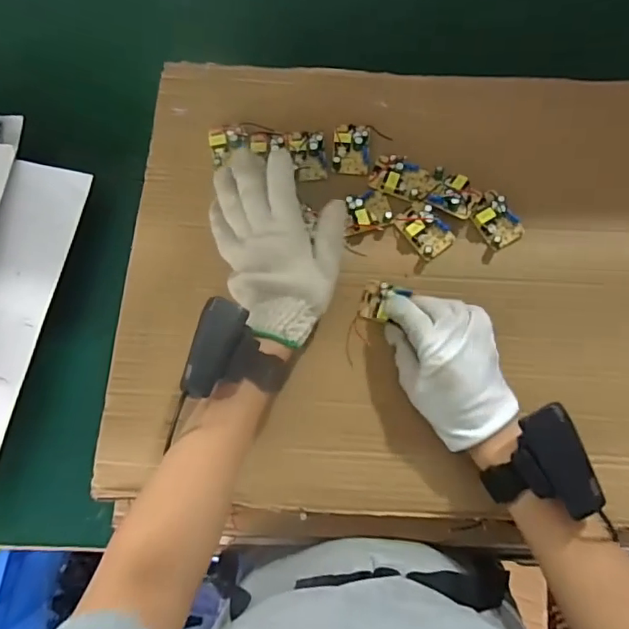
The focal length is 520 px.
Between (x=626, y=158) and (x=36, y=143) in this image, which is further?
(x=36, y=143)

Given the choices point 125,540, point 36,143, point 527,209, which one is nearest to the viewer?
point 125,540

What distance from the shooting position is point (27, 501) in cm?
54.2

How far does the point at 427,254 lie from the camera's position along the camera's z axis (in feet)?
1.533

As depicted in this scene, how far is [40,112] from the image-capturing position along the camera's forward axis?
91.2 cm

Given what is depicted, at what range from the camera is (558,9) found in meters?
0.694

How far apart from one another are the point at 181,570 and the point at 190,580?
0.011 metres

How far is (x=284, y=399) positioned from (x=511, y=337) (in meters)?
0.278

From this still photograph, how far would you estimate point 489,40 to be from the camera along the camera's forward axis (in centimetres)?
75.3

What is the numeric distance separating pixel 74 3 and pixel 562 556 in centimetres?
107.5

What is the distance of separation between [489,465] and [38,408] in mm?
431

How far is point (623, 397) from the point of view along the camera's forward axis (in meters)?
0.497

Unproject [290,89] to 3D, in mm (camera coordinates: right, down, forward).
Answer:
(-23, -228, 498)

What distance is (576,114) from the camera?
20.11 inches

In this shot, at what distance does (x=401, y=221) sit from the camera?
47.6 centimetres

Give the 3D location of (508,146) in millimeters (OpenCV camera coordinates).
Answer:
(219, -191, 557)

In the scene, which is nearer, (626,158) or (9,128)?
(626,158)

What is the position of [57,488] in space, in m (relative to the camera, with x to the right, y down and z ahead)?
(-0.264, 0.175, 0.569)

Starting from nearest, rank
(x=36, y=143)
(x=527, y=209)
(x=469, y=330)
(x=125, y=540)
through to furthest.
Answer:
(x=125, y=540) → (x=469, y=330) → (x=527, y=209) → (x=36, y=143)

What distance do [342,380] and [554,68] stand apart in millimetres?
604

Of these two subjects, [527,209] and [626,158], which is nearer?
[626,158]

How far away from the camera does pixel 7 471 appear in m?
0.519

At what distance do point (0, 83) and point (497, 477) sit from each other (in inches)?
37.95
